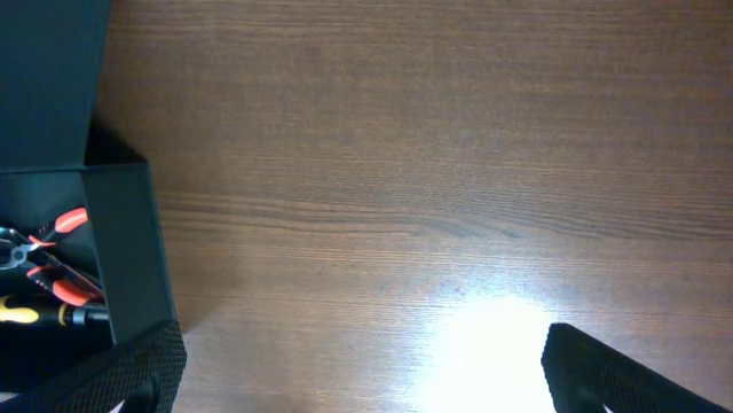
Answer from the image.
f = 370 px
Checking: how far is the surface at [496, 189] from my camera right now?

about 34.9 cm

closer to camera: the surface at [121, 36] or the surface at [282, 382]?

the surface at [121, 36]

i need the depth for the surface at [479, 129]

about 33.9 cm

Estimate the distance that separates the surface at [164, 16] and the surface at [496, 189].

about 33.6 cm

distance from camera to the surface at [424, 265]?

about 36.3 cm

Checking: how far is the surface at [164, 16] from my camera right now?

about 32.3 cm

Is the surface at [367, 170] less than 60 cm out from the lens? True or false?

true

